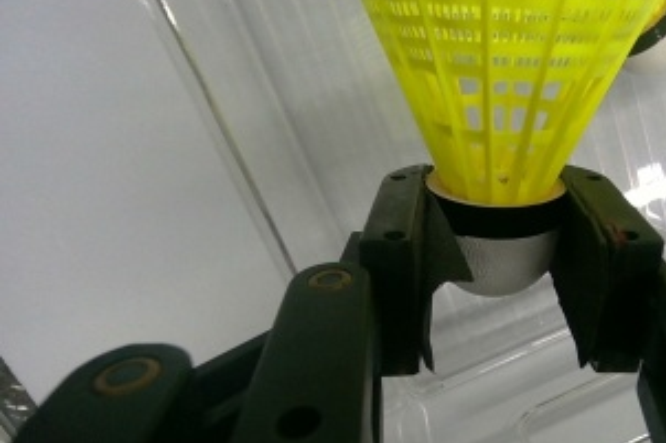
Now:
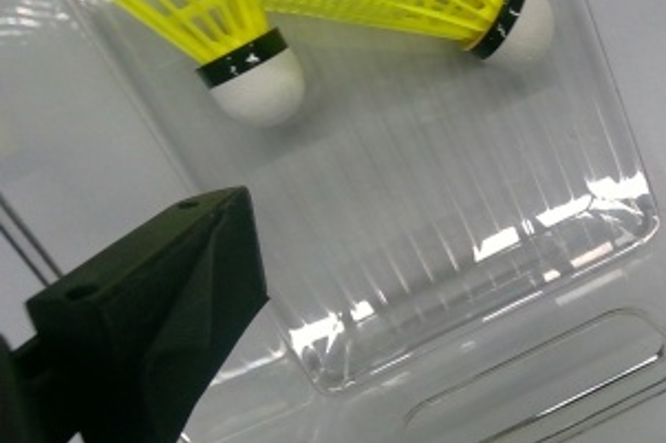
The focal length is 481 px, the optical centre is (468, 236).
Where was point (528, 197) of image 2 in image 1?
hidden
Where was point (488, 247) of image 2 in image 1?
hidden
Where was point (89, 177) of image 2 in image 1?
[207, 163]
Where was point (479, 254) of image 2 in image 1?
hidden
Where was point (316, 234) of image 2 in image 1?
hidden
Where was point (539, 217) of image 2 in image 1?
hidden
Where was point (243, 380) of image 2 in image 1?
hidden
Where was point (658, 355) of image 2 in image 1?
out of view
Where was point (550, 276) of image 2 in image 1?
hidden
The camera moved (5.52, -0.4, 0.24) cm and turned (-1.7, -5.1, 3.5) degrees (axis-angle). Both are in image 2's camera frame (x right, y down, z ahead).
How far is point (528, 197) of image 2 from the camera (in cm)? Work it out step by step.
Same point in image 1: hidden, so can't triangulate
Depth ≈ 18.4 cm
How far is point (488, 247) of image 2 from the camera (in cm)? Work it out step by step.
Same point in image 1: hidden, so can't triangulate
Depth ≈ 18.7 cm
